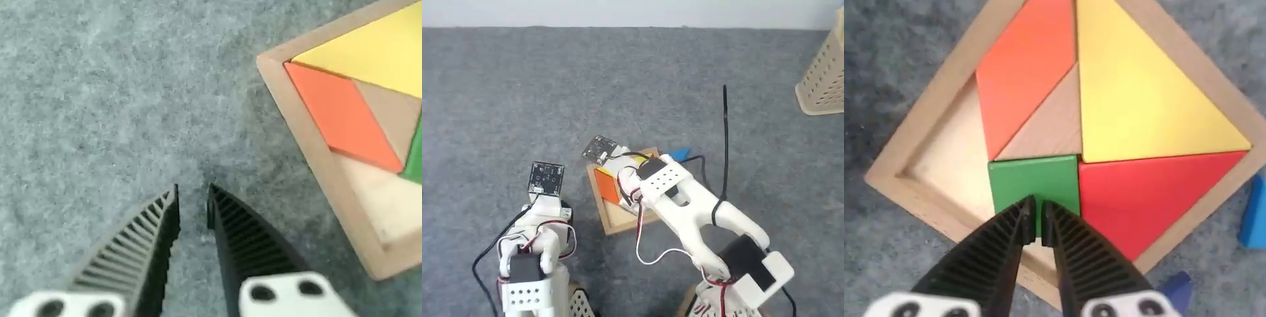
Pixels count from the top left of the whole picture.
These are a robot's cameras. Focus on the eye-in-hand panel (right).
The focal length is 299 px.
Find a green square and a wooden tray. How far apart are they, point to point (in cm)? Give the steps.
Green square: pixel (1042, 182), depth ≈ 11.7 cm
Wooden tray: pixel (923, 141), depth ≈ 11.4 cm
Gap across the image ≈ 4.8 cm
Depth gap = 11.7 − 11.4 = 0.3 cm
Distance = √(gap across the image² + depth gap²) = √(4.8² + 0.3²) = 4.8 cm
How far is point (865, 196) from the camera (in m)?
0.124
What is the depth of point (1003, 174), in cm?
11.6
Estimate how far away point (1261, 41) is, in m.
0.115
